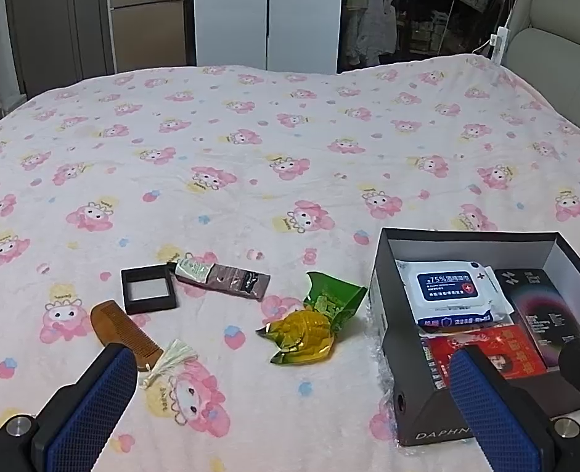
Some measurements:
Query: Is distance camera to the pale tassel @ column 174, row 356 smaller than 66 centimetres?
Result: Yes
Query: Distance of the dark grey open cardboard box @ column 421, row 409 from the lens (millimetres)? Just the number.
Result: 297
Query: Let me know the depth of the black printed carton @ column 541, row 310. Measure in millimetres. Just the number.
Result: 425
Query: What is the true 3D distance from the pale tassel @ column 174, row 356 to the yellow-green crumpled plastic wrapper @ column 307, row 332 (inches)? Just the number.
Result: 6.0
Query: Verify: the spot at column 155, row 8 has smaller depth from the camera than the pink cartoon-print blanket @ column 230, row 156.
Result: No
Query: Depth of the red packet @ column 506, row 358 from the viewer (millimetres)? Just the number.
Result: 365
